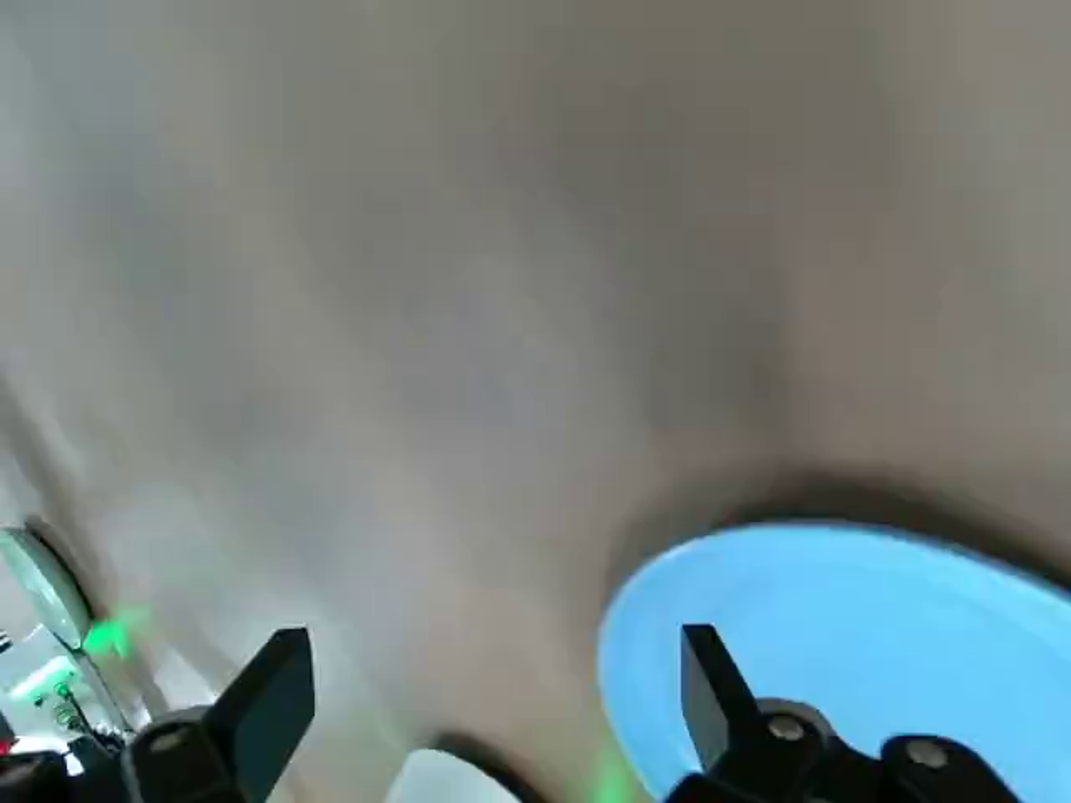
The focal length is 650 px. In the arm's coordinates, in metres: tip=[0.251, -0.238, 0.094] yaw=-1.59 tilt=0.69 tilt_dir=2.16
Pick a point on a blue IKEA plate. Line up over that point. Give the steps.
Blue IKEA plate: at (894, 631)
Going straight down, the gripper lands at: (669, 451)
Gap right in the image ≈ 0.082 m
Gap up in the image ≈ -0.036 m
Image right, in the arm's axes = (cos(yaw), sin(yaw)) = (cos(-1.59), sin(-1.59)) = (-0.019, -1.000)
Image up, in the arm's axes = (-sin(yaw), cos(yaw)) = (1.000, -0.019)
Move = gap right × image right + gap up × image up = 0.082 × (-0.019, -1.000) + (-0.036) × (1.000, -0.019) = (-0.038, -0.081) m
Goal = tip + move = (0.251, -0.238) + (-0.038, -0.081) = (0.213, -0.319) m
Distance to move = √((-0.038)² + (-0.081)²) = 0.089 m
Already lined up (within 0.02 m)? 0.089 ≥ 0.02, so no
